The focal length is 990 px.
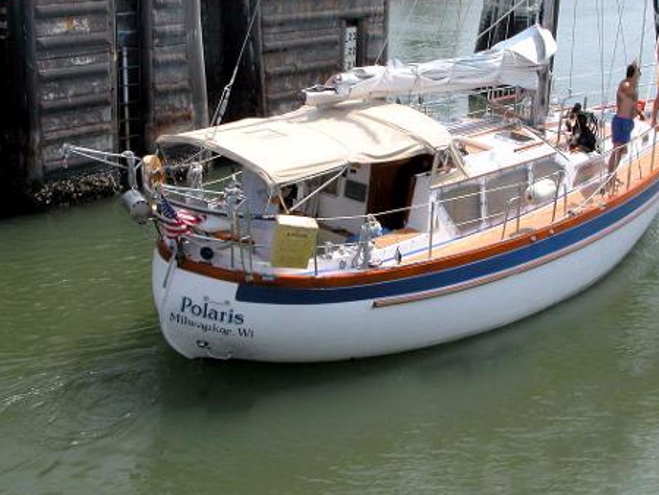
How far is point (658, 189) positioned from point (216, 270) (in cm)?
771

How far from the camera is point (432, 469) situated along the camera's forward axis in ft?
33.7

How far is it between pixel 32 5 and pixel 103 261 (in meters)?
4.15

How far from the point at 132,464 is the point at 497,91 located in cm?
1070

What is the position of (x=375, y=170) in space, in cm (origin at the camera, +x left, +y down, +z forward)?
(-57, -94, 1213)

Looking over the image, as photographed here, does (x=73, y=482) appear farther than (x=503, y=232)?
No

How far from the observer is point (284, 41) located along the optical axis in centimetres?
1908

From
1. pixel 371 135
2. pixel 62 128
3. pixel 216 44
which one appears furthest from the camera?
pixel 216 44

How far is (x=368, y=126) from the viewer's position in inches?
464

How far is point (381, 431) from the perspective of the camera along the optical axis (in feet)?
35.5

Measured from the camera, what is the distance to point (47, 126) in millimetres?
15770

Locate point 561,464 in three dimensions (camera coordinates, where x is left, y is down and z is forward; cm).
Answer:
(-243, 228, 1039)

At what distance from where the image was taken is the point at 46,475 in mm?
9858

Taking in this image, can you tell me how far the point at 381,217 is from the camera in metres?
12.4

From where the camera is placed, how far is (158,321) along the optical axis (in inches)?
491

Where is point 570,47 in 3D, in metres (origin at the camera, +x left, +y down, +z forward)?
(-7.85, -6.51, 31.97)

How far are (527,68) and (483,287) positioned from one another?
366 centimetres

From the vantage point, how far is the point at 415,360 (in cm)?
1197

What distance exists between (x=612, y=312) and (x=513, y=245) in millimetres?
2597

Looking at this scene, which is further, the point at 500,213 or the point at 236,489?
the point at 500,213

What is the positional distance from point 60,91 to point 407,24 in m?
21.8

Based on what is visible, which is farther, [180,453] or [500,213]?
[500,213]

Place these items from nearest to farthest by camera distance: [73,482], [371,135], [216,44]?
[73,482] → [371,135] → [216,44]
